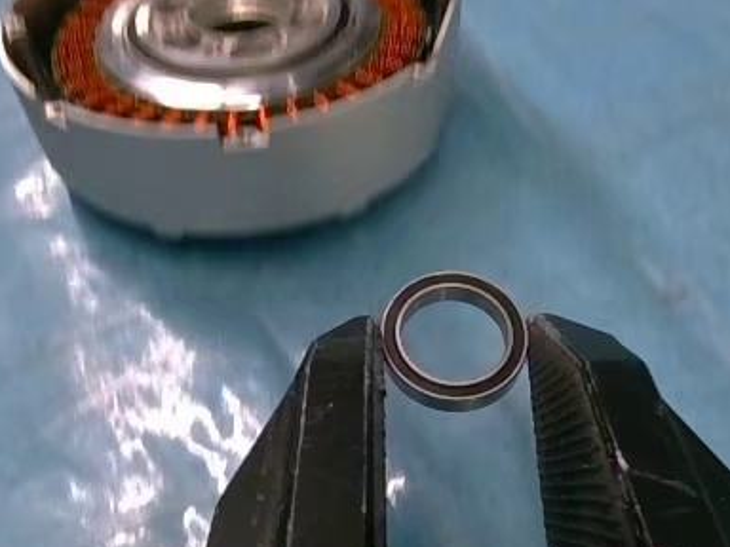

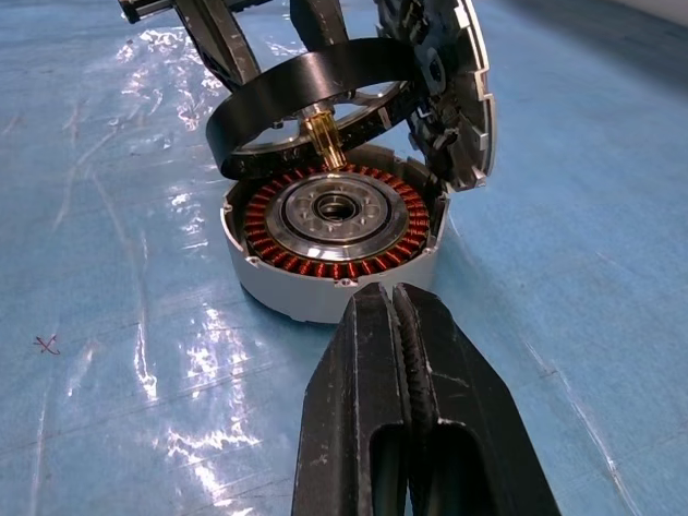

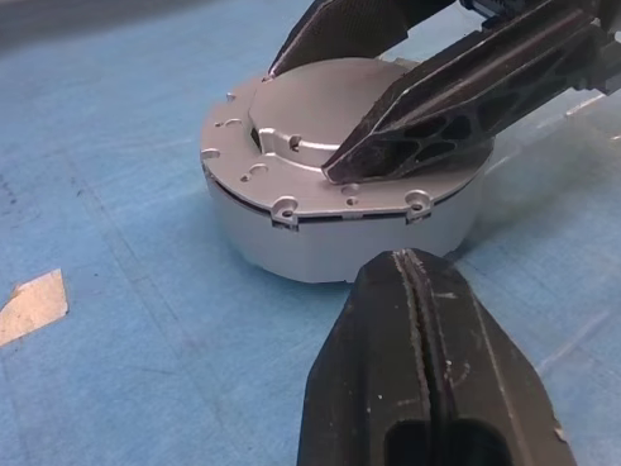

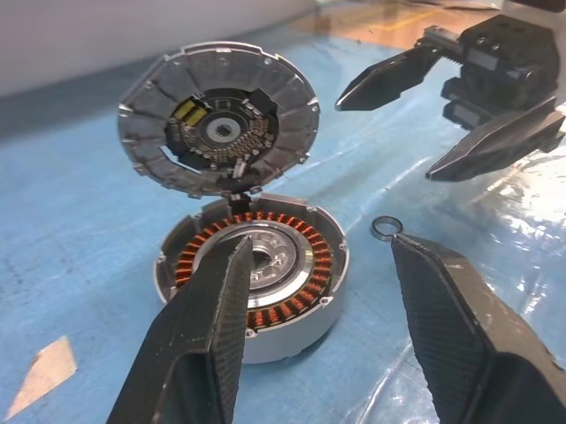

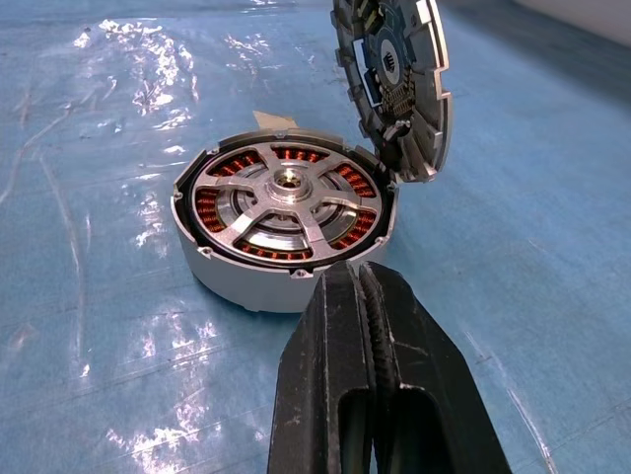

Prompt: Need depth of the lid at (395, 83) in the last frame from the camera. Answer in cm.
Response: 14.5 centimetres

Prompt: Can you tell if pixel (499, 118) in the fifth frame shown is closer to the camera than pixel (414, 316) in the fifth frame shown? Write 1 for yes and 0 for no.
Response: 0

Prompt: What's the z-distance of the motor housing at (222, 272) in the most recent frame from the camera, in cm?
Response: 14.3 centimetres

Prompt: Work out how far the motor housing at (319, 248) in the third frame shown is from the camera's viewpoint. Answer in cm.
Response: 13.5 centimetres

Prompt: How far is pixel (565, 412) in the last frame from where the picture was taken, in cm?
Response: 14.1 centimetres

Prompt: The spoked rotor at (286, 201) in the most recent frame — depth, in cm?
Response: 16.1 centimetres

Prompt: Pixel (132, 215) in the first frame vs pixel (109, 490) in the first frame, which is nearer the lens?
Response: Pixel (109, 490) in the first frame

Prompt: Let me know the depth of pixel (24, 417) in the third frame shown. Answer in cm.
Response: 13.6 centimetres

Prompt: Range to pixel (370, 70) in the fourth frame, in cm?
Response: 21.1 centimetres

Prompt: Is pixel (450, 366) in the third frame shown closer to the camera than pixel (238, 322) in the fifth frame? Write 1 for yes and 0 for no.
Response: 1

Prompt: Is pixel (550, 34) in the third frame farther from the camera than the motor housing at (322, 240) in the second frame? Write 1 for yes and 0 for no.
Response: 0

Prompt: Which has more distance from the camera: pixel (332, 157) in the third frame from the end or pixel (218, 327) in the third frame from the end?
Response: Pixel (218, 327) in the third frame from the end

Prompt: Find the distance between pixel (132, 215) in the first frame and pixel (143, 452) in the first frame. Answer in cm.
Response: 4.6 centimetres

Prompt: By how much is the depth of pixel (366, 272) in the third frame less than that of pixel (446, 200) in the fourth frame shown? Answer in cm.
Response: 17.0 centimetres

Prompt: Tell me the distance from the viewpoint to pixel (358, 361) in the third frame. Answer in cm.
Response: 6.7 centimetres

